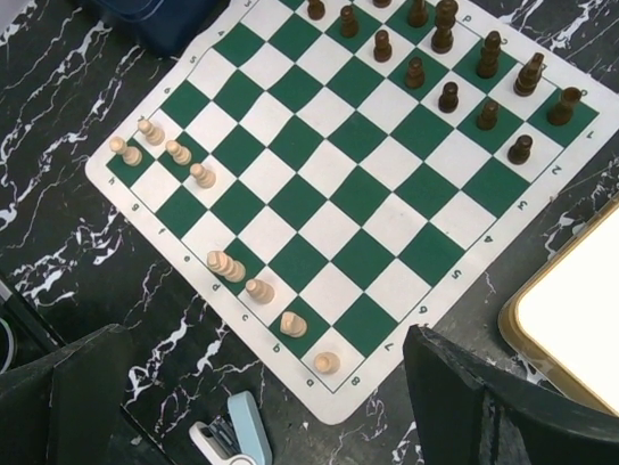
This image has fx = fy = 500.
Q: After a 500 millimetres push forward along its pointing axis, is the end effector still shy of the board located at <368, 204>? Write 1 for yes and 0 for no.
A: 0
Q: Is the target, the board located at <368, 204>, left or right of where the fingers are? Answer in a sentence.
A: With respect to the fingers, the board located at <368, 204> is located on the right.
